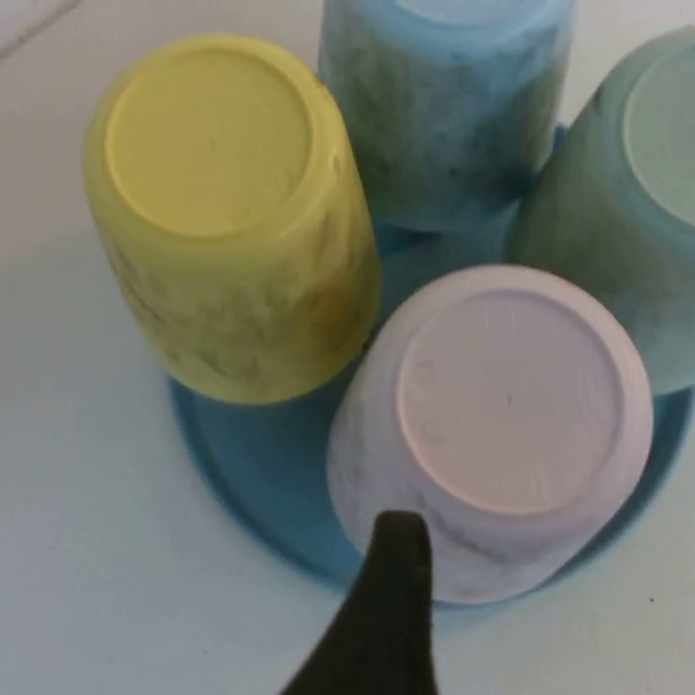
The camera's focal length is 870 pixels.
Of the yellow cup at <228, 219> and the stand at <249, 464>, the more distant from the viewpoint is the stand.
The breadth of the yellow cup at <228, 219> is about 2.4 in.
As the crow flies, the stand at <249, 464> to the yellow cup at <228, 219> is 6.6 in.
